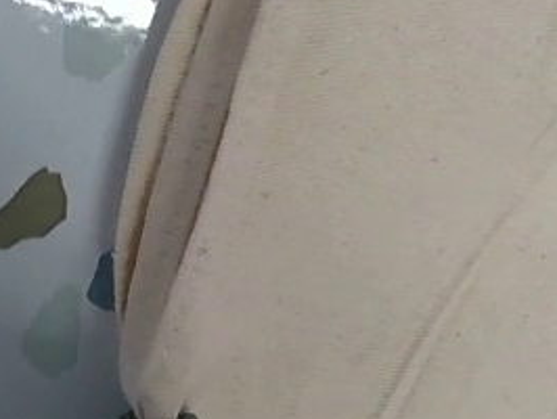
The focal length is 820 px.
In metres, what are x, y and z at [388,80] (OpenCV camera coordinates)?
(0.018, -0.021, 0.142)

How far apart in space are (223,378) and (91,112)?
0.053m

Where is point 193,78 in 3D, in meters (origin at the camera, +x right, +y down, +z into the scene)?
(-0.013, -0.020, 0.129)

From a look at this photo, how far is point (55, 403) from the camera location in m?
0.139

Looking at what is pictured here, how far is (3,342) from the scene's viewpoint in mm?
132

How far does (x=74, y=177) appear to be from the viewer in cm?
12.8

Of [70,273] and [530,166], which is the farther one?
[530,166]

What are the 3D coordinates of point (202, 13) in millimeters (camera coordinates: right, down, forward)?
(-12, -30, 127)

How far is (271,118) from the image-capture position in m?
0.136

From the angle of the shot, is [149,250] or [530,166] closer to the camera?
[149,250]

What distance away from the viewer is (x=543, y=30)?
0.151 m

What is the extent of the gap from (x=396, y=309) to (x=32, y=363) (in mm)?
68

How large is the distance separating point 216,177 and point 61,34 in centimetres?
3.3

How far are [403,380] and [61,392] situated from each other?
0.066 meters

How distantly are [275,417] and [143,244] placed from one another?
0.146 ft

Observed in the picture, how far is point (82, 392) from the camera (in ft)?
0.460

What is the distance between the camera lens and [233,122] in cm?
13.3

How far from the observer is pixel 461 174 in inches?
6.04

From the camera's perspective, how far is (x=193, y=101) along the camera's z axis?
13.0cm
